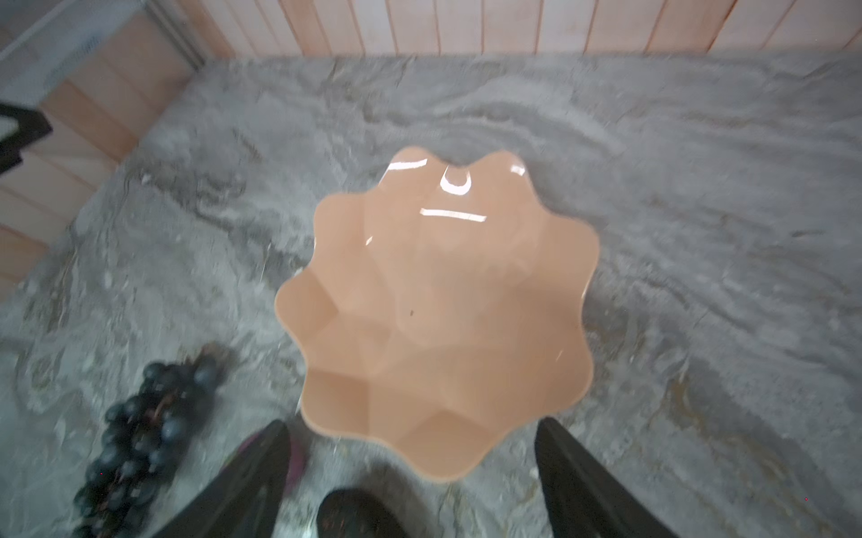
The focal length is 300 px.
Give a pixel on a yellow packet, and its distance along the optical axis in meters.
Not in frame

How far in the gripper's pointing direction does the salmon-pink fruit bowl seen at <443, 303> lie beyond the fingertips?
About 0.178 meters

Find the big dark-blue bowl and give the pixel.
No big dark-blue bowl in view

